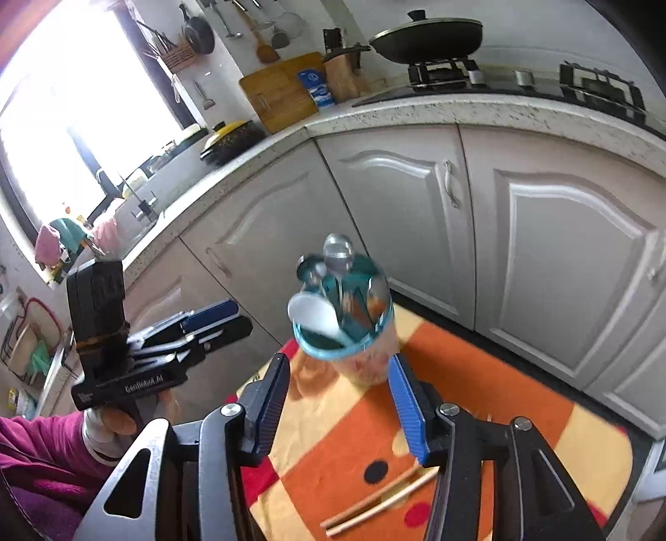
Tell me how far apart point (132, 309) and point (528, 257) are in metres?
0.937

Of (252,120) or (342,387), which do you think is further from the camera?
(252,120)

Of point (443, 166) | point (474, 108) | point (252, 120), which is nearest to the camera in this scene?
point (474, 108)

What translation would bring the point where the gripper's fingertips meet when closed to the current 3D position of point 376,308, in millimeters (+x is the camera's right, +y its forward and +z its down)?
(41, 130, -23)

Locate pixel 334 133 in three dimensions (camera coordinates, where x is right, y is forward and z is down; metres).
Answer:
(-0.001, 0.573, -0.422)

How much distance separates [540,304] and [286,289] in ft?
2.391

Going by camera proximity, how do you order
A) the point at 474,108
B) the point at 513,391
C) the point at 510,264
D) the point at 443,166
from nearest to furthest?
the point at 513,391
the point at 474,108
the point at 443,166
the point at 510,264

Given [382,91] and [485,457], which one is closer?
[485,457]

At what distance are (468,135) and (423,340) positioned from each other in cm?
35.4

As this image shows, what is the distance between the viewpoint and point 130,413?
132mm

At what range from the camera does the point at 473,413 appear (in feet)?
0.834

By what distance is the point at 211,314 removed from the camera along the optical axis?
23.3cm

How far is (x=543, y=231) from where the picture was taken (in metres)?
0.342

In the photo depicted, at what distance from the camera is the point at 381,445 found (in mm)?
277

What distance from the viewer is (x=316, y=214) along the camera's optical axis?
0.774m

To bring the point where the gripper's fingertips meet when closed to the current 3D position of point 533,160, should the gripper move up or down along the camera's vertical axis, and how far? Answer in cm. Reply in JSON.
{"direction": "up", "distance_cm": 24.8}

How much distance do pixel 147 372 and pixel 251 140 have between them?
37.27 inches

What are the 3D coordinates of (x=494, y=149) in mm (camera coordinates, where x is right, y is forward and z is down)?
(265, 315, -244)

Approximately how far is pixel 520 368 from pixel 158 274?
1079 millimetres

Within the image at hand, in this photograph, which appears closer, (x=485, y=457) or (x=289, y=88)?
(x=485, y=457)

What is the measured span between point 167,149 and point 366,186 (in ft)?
3.026

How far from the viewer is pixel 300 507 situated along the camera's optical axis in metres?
0.250

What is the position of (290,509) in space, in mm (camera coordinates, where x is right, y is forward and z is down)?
(-59, 250, 287)

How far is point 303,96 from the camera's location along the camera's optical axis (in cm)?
77.6

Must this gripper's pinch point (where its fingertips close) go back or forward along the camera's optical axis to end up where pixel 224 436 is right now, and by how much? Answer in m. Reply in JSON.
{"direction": "back", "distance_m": 0.066}

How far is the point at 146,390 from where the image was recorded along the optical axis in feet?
0.411

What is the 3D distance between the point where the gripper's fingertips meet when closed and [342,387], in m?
0.248
